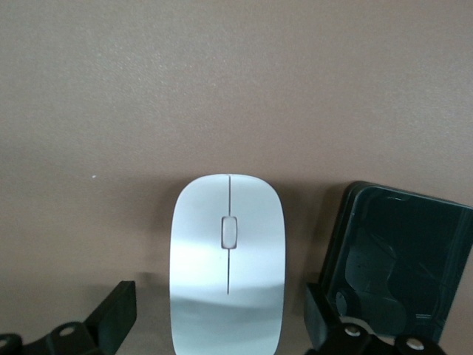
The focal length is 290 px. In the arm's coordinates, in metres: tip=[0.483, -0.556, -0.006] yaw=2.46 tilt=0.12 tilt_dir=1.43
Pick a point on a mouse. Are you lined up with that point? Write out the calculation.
Mouse: at (227, 258)
Spot straight below the gripper: (220, 289)
Offset right in the picture ≈ 0.004 m
Offset up in the picture ≈ 0.027 m
Picture right, in the arm's axes = (cos(yaw), sin(yaw)) = (cos(2.46), sin(2.46)) = (-0.777, 0.630)
Picture up, in the arm's axes = (-sin(yaw), cos(yaw)) = (-0.630, -0.777)
Move = offset right * picture right + offset up * picture up = 0.004 * (-0.777, 0.630) + 0.027 * (-0.630, -0.777) = (-0.020, -0.018) m
Target = tip + move = (0.483, -0.556) + (-0.020, -0.018) = (0.463, -0.574) m
Distance to move = sqrt((-0.020)^2 + (-0.018)^2) = 0.027 m
Lined up (within 0.02 m)? 0.027 >= 0.02, so no
